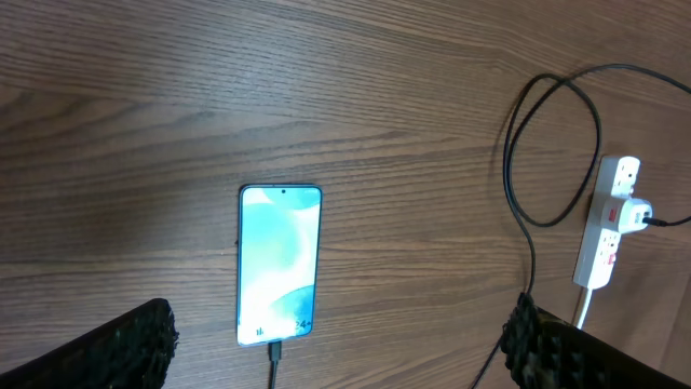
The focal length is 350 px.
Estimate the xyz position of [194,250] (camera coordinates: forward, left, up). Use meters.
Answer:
(0.305, 0.132, -0.048)

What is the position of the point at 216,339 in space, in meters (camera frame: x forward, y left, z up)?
(0.332, 0.123, -0.137)

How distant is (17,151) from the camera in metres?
0.240

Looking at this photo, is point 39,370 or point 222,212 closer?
point 39,370

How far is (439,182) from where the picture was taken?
399mm

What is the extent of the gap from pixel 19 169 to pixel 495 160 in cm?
45.0

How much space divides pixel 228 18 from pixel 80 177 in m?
0.165

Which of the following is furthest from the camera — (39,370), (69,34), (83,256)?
(83,256)

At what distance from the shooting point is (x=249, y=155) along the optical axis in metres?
0.306

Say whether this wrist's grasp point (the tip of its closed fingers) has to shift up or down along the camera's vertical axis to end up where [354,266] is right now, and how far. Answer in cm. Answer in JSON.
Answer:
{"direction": "down", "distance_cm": 4.2}

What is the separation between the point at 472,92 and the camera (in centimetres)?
39.0

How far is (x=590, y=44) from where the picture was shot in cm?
45.0

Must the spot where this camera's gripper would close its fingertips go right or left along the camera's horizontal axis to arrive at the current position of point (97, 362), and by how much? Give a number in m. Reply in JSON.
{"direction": "left", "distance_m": 0.048}

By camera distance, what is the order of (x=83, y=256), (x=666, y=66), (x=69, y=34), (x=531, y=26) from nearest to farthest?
1. (x=69, y=34)
2. (x=83, y=256)
3. (x=531, y=26)
4. (x=666, y=66)

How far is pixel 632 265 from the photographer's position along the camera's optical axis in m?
0.628

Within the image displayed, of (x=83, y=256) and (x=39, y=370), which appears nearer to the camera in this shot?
(x=39, y=370)

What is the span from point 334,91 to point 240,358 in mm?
276

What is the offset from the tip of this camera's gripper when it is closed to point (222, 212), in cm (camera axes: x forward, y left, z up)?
(21.2, 10.7, 1.9)

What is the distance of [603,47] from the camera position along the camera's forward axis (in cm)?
46.1

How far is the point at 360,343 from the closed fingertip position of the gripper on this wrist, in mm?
341

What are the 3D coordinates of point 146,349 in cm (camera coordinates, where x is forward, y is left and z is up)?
(8.3, 4.8, -3.7)

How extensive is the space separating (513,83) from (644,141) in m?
0.313

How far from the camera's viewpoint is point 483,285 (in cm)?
47.2

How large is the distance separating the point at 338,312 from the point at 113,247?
0.223 m

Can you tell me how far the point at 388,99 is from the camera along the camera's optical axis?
349mm

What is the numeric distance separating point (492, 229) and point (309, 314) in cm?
25.9

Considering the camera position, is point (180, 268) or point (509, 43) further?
point (509, 43)
